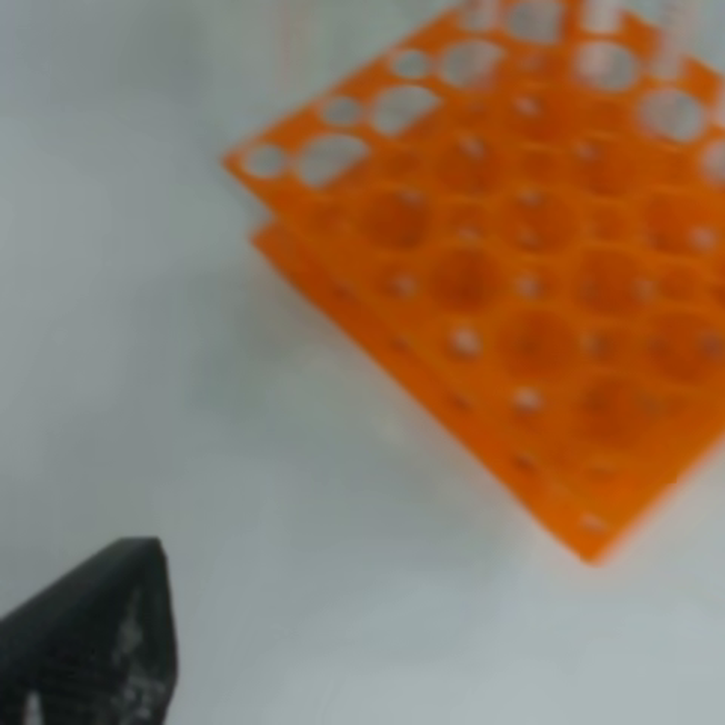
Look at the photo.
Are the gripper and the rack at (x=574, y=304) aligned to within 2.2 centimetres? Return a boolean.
false
